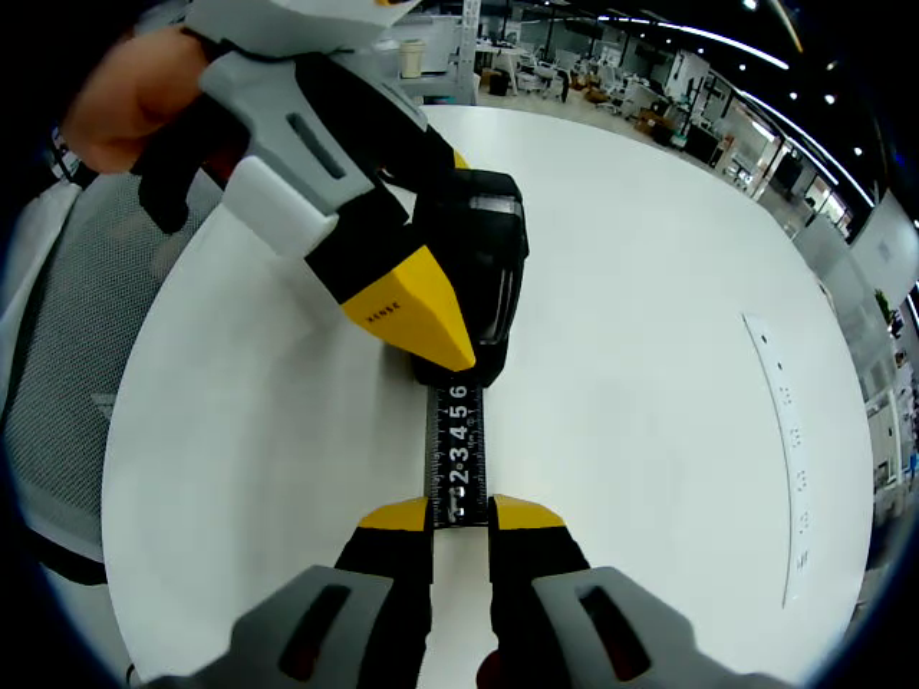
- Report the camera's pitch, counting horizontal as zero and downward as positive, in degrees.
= 59
